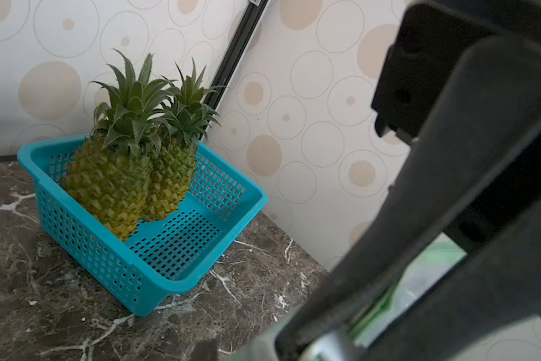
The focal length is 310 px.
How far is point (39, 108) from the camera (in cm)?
53.8
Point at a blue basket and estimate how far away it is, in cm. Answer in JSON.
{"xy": [167, 255], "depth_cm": 50.3}
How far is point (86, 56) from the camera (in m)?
0.548
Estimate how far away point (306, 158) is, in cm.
78.2
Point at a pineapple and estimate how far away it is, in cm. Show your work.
Position in the image: (189, 114)
Opposite edges: (166, 217), (198, 76)
Apparent size = sqrt((198 - 166)^2 + (217 - 76)^2) = 145 px
Physical size: about 22.7 cm
Distance = focal length * physical size / apparent size = 310 * 22.7 / 145 = 48.5 cm
